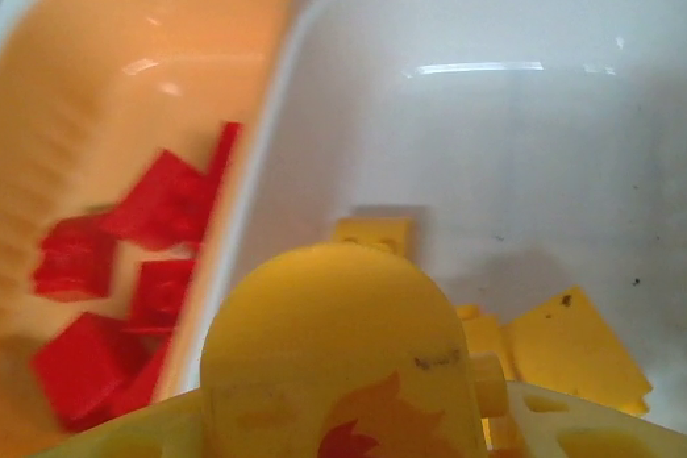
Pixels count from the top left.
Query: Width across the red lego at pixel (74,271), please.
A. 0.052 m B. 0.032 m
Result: B
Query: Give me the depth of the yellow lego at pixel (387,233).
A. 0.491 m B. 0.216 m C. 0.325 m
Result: B
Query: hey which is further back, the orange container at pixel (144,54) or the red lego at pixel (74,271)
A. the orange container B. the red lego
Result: A
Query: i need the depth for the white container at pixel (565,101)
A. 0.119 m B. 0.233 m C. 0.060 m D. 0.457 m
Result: B
